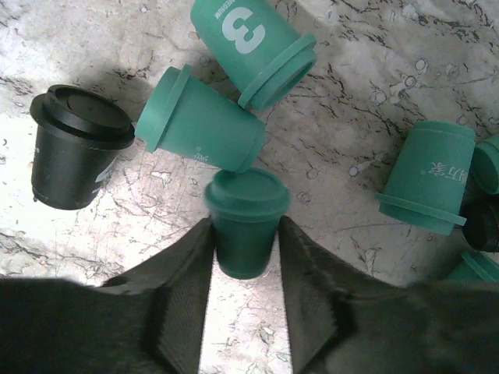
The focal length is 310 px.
> If this photo were mirrored by mistake, on which side of the teal capsule at (245,206) would the black capsule at (74,148) appear, right or left?
1) left 2) right
2)
> If y increases upward from the bottom of the image, is the y of the black capsule at (74,148) minus the y of the teal capsule at (245,206) negative or positive?
1) positive 2) negative
1)
> In top-left-origin pixel coordinates, would checking whether the y of the teal capsule at (245,206) exceeds the y of the black capsule at (74,148) return true?
1) yes 2) no
1)
> If the picture were mirrored vertically, on which side of the black capsule at (74,148) would the teal capsule at (245,206) show up, right or left?
1) left 2) right
2)
